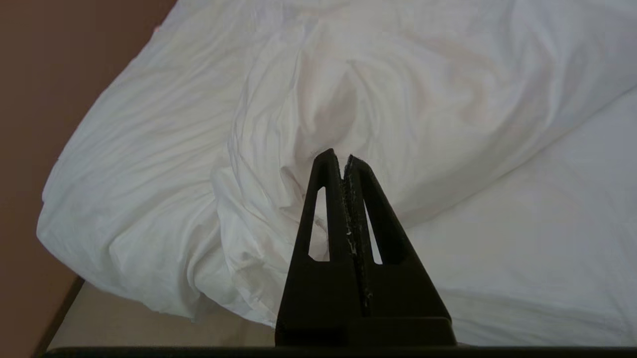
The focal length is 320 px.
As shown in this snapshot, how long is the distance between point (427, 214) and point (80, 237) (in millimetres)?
820

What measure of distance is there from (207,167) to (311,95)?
0.276m

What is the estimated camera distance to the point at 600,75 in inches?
13.40

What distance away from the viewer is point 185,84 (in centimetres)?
87.3

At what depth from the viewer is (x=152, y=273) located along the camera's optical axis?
1.903ft

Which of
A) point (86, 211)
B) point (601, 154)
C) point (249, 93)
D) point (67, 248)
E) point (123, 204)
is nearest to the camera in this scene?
point (601, 154)

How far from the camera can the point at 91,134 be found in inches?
35.91

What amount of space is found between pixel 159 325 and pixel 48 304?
580 millimetres

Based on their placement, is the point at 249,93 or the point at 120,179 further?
the point at 120,179

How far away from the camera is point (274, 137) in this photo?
0.367 metres

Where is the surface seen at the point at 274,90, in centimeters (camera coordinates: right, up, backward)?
(-5.8, 11.6, -41.6)

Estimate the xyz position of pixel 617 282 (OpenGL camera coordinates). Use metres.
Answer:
(0.288, -0.099, -0.308)

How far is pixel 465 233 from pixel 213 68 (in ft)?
2.453

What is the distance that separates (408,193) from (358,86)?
5.40 inches

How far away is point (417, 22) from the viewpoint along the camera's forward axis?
1.400 feet

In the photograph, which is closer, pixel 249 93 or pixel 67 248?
pixel 249 93

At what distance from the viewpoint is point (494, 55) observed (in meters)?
0.364

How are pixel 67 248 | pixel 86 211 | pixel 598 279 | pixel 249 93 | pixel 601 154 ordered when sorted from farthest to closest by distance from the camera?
pixel 67 248, pixel 86 211, pixel 249 93, pixel 601 154, pixel 598 279

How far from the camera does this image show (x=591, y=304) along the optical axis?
31.4 cm

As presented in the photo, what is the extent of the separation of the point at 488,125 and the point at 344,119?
0.155 metres

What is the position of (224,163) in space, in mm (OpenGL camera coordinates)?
(-146, 25, -494)

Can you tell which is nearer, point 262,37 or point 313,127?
point 313,127

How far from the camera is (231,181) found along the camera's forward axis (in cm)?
44.4
